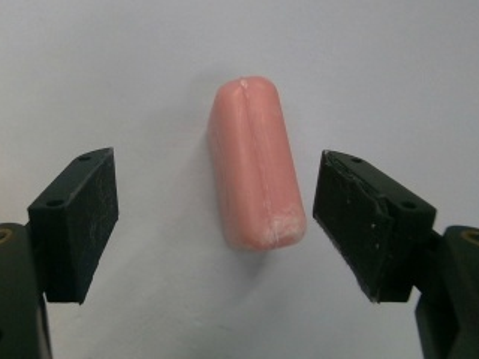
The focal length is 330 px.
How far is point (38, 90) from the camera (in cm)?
19.7
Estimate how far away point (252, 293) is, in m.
0.18
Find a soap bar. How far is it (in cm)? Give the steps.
Pixel: (262, 216)
Edge pixels: (236, 81), (269, 248)
Apparent size = √((269 − 236)² + (248 − 81)²) = 170 px
Physical size ≈ 7.5 cm
Distance from the camera = focal length × physical size / apparent size = 330 × 7.5 / 170 = 14.6 cm
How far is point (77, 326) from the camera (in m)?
0.17
